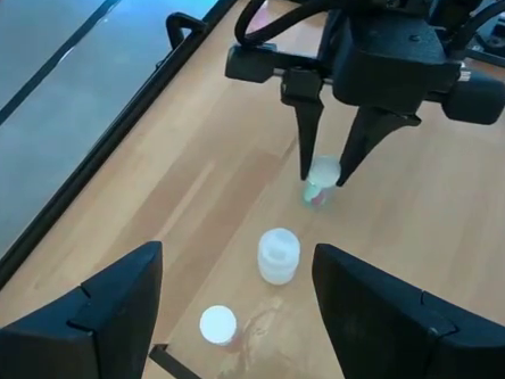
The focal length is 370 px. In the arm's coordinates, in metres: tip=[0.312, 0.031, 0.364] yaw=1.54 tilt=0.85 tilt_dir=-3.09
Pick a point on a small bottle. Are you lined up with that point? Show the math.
Small bottle: at (279, 246)
Spot straight below the gripper: (245, 350)
Offset right in the picture ≈ 0.029 m
Offset up in the picture ≈ 0.066 m
Picture right, in the arm's axes = (cos(yaw), sin(yaw)) = (cos(1.54), sin(1.54)) = (0.031, 1.000)
Picture up, in the arm's axes = (-sin(yaw), cos(yaw)) = (-1.000, 0.031)
Move = offset right · picture right + offset up · picture up = 0.029 · (0.031, 1.000) + 0.066 · (-1.000, 0.031) = (-0.065, 0.031) m
Target = tip + move = (0.312, 0.031) + (-0.065, 0.031) = (0.247, 0.062) m
Distance to move = √((-0.065)² + 0.031²) = 0.072 m
Lined up (within 0.02 m)? 0.072 ≥ 0.02, so no
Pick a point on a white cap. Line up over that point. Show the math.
White cap: at (218, 324)
Spot straight below the gripper: (245, 350)
Offset right in the picture ≈ -0.017 m
Offset up in the picture ≈ 0.010 m
Picture right, in the arm's axes = (cos(yaw), sin(yaw)) = (cos(1.54), sin(1.54)) = (0.031, 1.000)
Picture up, in the arm's axes = (-sin(yaw), cos(yaw)) = (-1.000, 0.031)
Move = offset right · picture right + offset up · picture up = -0.017 · (0.031, 1.000) + 0.010 · (-1.000, 0.031) = (-0.011, -0.017) m
Target = tip + move = (0.312, 0.031) + (-0.011, -0.017) = (0.301, 0.014) m
Distance to move = √((-0.011)² + (-0.017)²) = 0.02025 m
Lined up before moving (within 0.02 m)? 0.02025 ≥ 0.02, so no
